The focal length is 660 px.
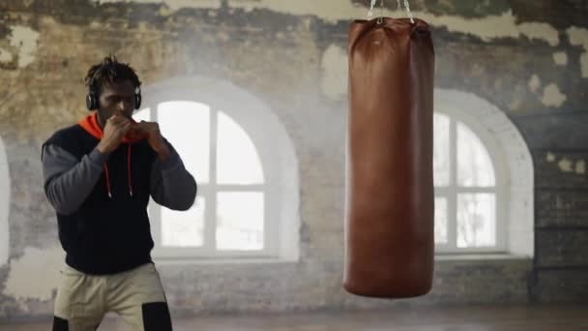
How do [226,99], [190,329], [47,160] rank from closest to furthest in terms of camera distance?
[47,160]
[190,329]
[226,99]

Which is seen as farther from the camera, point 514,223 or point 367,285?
point 514,223

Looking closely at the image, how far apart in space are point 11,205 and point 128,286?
8.16 feet

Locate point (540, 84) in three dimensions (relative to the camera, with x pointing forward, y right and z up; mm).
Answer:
(5312, 1990, 653)

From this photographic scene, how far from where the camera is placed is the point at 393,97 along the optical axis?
2717mm

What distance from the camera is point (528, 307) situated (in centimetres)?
511

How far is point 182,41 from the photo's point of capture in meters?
4.71

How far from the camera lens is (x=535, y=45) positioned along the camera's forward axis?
5.30m

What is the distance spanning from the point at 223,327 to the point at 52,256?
1289 millimetres

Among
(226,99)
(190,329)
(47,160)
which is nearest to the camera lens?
(47,160)

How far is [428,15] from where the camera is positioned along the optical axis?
16.8 feet

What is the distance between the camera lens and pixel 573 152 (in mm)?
5371

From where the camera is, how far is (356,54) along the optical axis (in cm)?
281

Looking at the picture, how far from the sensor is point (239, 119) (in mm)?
5223

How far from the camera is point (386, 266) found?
2.71 meters

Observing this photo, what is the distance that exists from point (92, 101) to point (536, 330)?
10.8 ft

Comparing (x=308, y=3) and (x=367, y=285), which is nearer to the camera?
(x=367, y=285)

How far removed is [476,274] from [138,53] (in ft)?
10.1

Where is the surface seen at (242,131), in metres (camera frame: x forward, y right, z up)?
(5.27, -0.41, 0.28)

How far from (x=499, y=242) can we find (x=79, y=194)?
14.0 feet

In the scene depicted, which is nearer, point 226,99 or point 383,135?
point 383,135

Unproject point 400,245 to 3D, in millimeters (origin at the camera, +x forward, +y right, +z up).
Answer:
(2719, 442, -330)

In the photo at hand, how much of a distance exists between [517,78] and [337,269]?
6.91 ft
